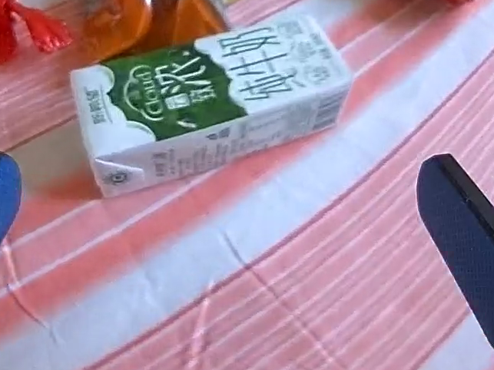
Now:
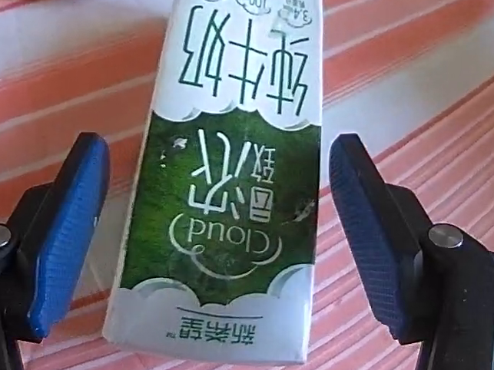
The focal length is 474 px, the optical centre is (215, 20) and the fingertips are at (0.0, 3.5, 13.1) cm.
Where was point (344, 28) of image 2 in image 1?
[365, 52]
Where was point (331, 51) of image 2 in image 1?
[360, 71]
